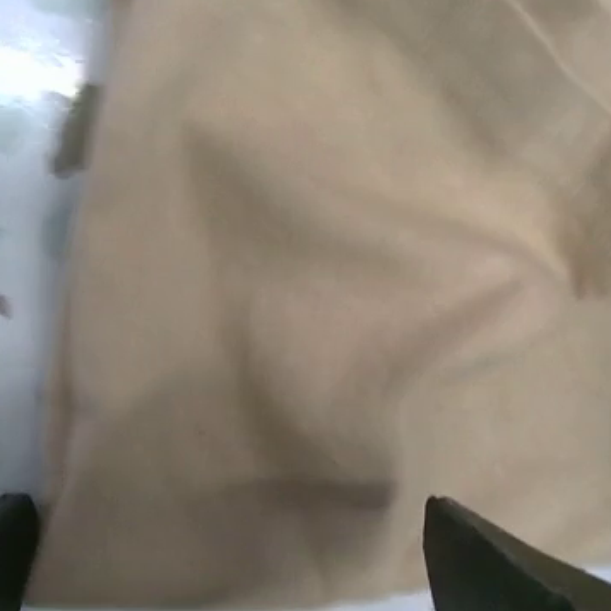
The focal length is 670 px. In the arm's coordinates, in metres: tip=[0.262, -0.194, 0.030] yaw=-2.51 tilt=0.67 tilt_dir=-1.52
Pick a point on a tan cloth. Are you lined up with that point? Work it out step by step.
Tan cloth: at (418, 242)
Going straight down, the gripper lands at: (206, 487)
Offset right in the image ≈ 0.052 m
Offset up in the image ≈ 0.056 m
Image right, in the arm's axes = (cos(yaw), sin(yaw)) = (cos(-2.51), sin(-2.51)) = (-0.807, -0.590)
Image up, in the arm's axes = (-sin(yaw), cos(yaw)) = (0.590, -0.807)
Move = offset right × image right + offset up × image up = 0.052 × (-0.807, -0.590) + 0.056 × (0.590, -0.807) = (-0.009, -0.076) m
New position = tip + move = (0.262, -0.194) + (-0.009, -0.076) = (0.253, -0.270) m
Length of the move = √((-0.009)² + (-0.076)²) = 0.077 m
Lined up (within 0.02 m)? 0.077 ≥ 0.02, so no
